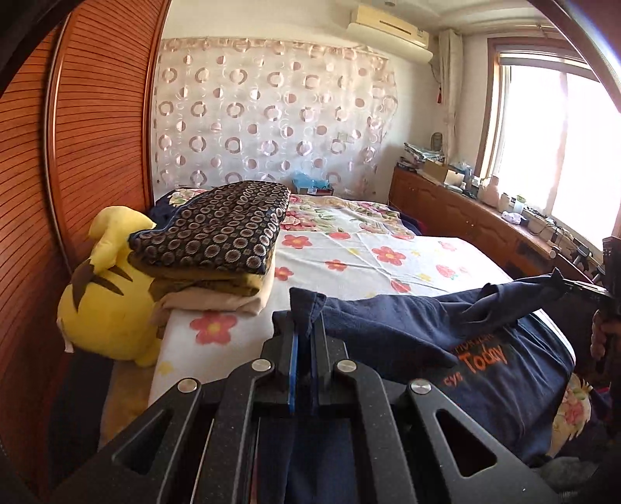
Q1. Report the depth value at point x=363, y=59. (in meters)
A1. about 1.54 meters

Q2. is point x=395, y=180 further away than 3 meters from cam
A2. no

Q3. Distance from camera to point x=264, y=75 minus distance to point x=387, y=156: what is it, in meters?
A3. about -0.57 meters

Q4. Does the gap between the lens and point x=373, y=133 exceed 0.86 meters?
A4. yes

